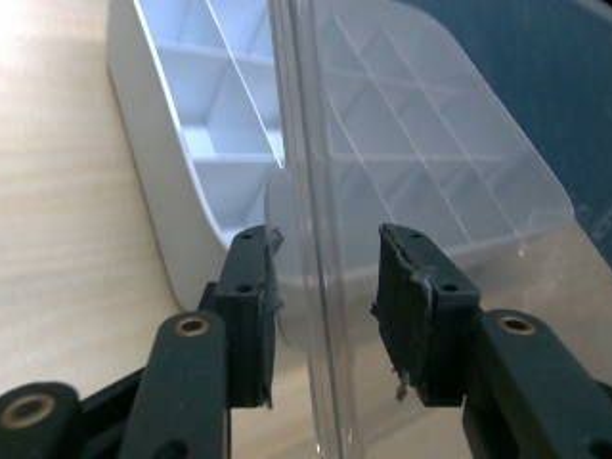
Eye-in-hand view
Q1. How far off is the spot at pixel (x=209, y=364) from whoever took this picture? Answer in meters. Number only.
A1. 0.060

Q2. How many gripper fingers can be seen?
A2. There are two gripper fingers.

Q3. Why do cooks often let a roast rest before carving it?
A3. Resting helps the meat keep more of its juices when it is cut.

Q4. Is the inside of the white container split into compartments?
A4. Yes, it is.

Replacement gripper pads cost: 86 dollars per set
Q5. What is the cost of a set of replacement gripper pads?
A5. 86 dollars

Q6. How far would I have to move to get from the lid near (x=463, y=192) to the spot at pixel (x=247, y=21) in a straight line? Answer in meters. Number only.
A6. 0.217

Q7. Now determine: the spot at pixel (x=247, y=21) or the lid near (x=463, y=192), which is farther from the camera?
A7. spot at pixel (x=247, y=21)

Q8. Tell me how much more distant the spot at pixel (x=144, y=276) is than the spot at pixel (x=400, y=326). Answer in meters. Number only.
A8. 0.124

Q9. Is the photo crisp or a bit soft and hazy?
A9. A bit soft and hazy.

